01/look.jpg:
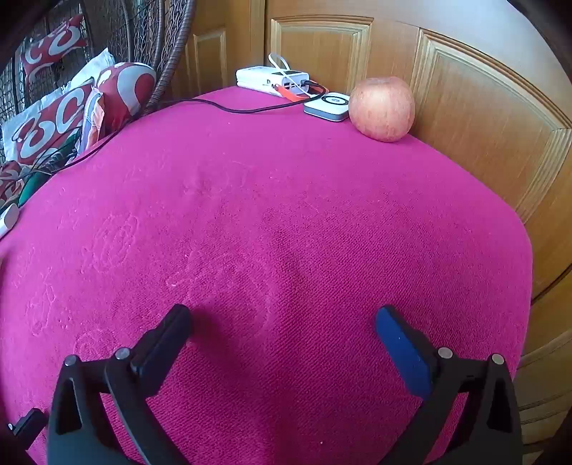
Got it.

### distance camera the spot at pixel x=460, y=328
approximately 4.0 inches

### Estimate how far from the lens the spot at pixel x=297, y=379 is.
approximately 3.7 inches

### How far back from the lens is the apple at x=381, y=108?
approximately 7.4 inches

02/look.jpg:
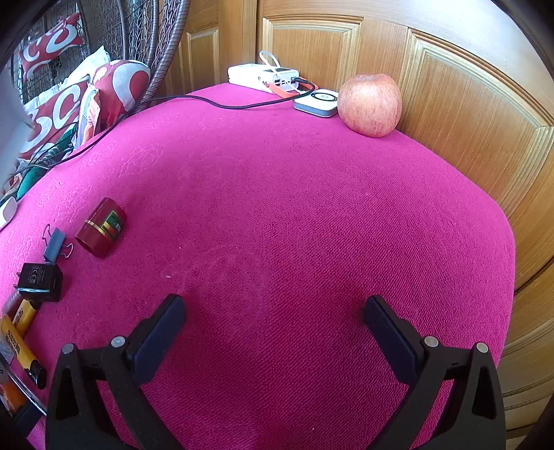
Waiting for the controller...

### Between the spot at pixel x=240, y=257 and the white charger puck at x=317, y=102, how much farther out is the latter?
approximately 4.9 inches

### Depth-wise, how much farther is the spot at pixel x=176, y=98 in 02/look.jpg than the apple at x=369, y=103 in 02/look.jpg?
approximately 5.5 inches

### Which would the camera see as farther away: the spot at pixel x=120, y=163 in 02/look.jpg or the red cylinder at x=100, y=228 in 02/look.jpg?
the spot at pixel x=120, y=163 in 02/look.jpg

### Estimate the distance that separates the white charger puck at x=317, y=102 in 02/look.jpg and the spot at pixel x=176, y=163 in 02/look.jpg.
approximately 8.1 inches

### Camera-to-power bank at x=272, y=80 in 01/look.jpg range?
approximately 12.2 inches

